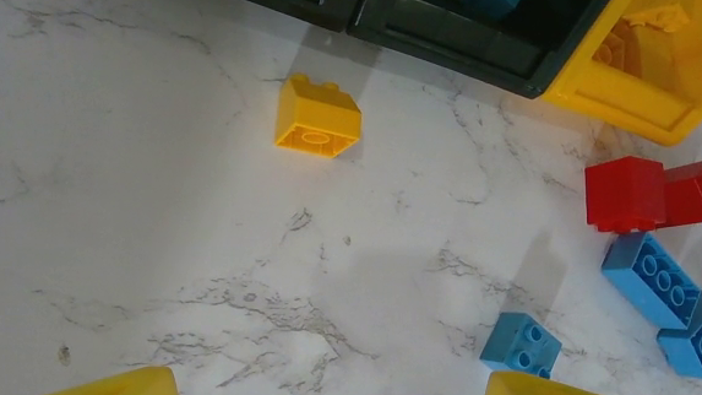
Compared with the yellow lego @ x=319, y=118, which side is the yellow bin @ x=642, y=74 on in the image, left or right?

right

Where is the yellow lego @ x=319, y=118 relative to the blue brick @ x=637, y=264 in the image, left or right?

left

In the image, does the gripper appear to the left of the red lego @ x=626, y=203? True or false?

True.

Vertical direction only, in the image: which way is the blue brick @ x=637, y=264 from the red lego @ x=626, y=203, up or down?

down

The direction from the yellow bin @ x=642, y=74 to the blue brick @ x=637, y=264 in the image: down or up?

down

